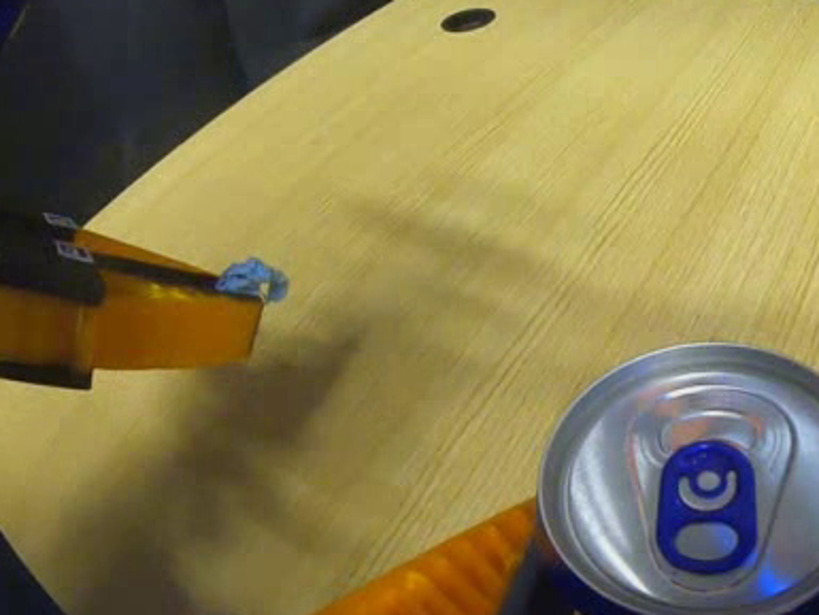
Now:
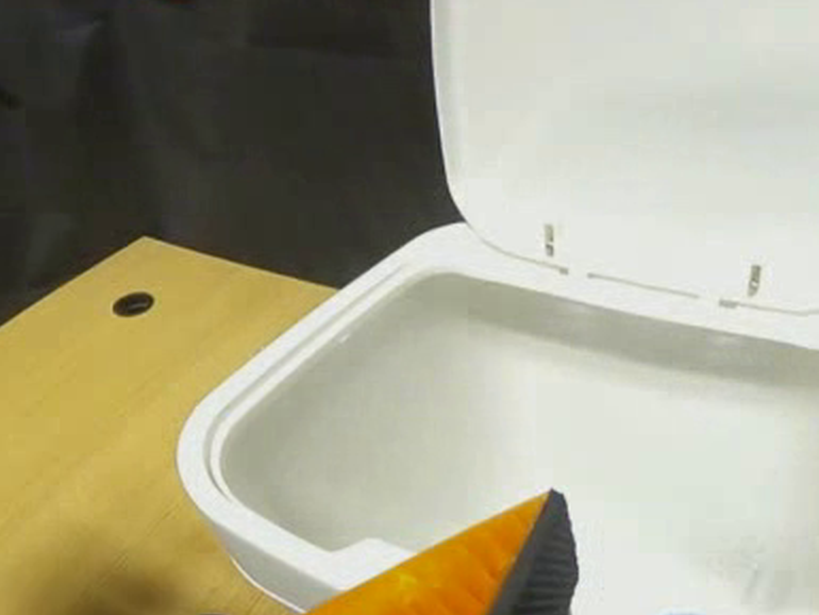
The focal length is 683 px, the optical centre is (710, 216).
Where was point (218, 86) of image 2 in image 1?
out of view
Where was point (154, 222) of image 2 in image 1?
out of view
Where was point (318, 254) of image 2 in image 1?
out of view
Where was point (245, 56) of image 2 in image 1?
out of view
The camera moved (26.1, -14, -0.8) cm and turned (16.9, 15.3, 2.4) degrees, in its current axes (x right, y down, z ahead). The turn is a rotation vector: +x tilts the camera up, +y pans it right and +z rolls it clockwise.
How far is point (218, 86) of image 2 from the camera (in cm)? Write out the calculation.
Match in image 1: out of view, so can't triangulate
Estimated depth ≈ 54.6 cm
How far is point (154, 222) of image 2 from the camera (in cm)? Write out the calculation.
Match in image 1: out of view, so can't triangulate
Estimated depth ≈ 69.3 cm
